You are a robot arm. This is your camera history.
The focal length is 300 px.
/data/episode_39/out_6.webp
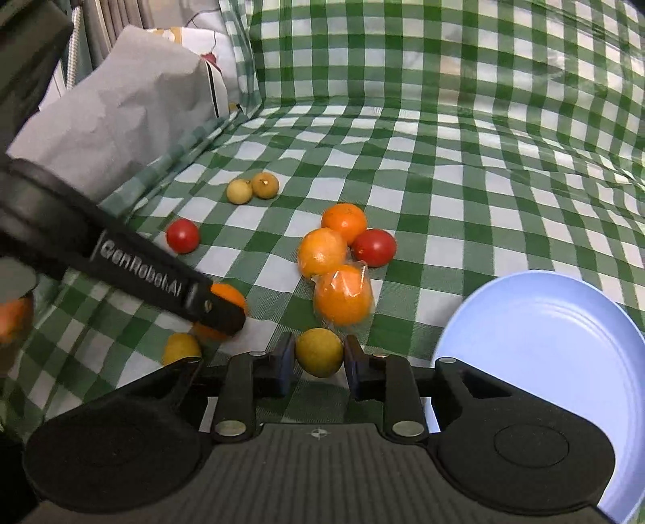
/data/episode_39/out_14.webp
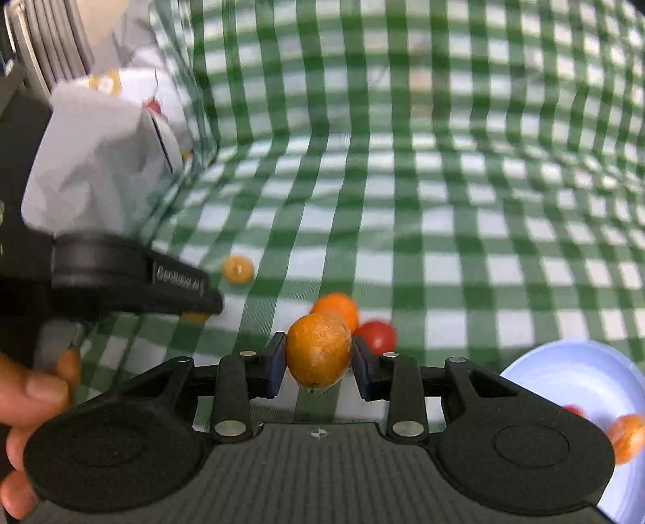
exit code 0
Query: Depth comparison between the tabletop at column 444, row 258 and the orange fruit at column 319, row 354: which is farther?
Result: the tabletop
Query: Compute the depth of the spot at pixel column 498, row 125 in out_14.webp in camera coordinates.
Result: approximately 0.36 m
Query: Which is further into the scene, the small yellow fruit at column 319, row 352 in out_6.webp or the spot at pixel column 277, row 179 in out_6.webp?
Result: the spot at pixel column 277, row 179 in out_6.webp
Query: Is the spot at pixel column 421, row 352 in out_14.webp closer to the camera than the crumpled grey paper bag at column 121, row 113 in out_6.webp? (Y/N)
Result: Y
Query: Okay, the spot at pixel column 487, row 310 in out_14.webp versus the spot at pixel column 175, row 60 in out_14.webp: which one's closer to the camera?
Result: the spot at pixel column 487, row 310 in out_14.webp
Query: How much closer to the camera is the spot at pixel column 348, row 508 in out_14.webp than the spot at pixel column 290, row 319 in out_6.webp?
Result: 0.17 m
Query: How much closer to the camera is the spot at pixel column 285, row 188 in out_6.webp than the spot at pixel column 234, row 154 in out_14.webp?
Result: 0.13 m
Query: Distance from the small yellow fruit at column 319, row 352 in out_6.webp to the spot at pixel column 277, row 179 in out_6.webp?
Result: approximately 0.21 m
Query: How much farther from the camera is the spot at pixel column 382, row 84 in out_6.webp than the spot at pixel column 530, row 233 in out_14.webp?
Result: 0.16 m
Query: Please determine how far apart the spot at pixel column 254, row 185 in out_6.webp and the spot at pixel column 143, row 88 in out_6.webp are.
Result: approximately 0.22 m
